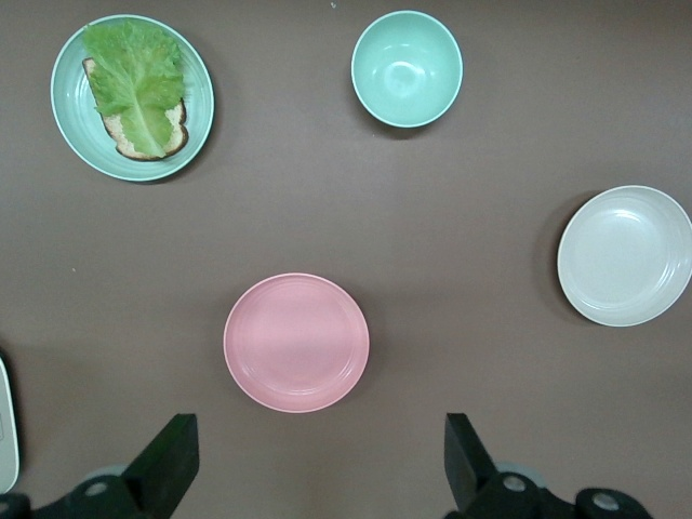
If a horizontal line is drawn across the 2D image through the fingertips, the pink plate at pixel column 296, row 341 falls above it.
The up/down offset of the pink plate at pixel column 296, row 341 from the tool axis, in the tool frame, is 8.4 cm down.
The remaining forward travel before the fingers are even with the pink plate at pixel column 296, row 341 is 42.3 cm.
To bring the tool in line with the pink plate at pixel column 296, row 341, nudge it left.
